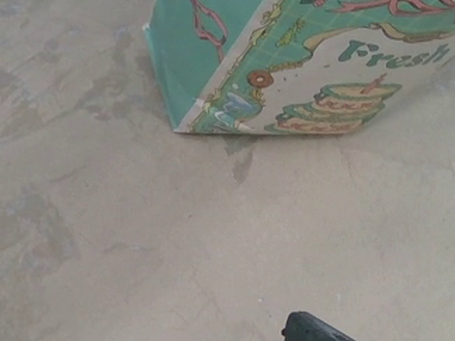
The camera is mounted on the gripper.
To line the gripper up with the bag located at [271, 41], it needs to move 8.9 centimetres right.
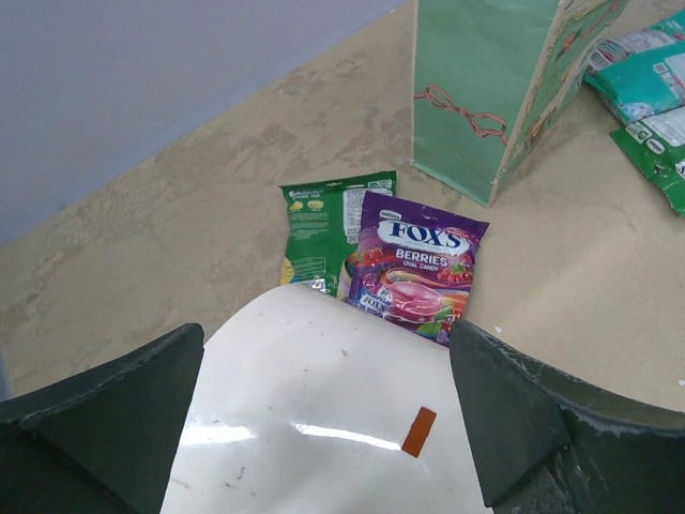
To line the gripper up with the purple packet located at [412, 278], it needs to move 7.4 centimetres right.
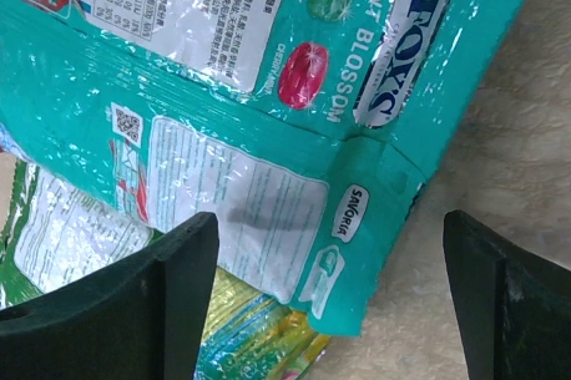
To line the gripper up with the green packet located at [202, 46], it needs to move 3.3 centimetres left.
